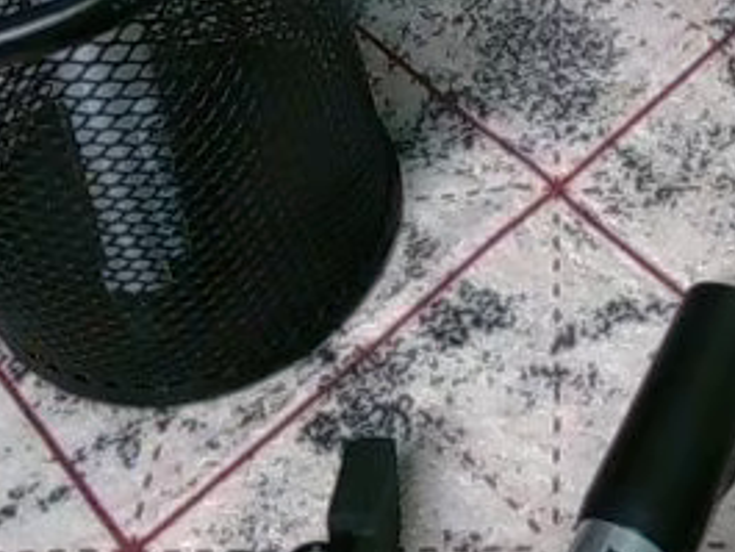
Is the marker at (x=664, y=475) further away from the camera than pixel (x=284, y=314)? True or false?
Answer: False.
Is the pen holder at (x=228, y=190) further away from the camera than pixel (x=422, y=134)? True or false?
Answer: False.
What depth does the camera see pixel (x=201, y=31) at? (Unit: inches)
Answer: ~5.7 inches.
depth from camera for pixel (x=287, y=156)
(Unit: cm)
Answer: ~17.5 centimeters.
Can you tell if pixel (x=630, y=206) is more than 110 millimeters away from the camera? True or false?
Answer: True.
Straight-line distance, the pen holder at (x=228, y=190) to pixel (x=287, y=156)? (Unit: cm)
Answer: ~1.1 centimeters.
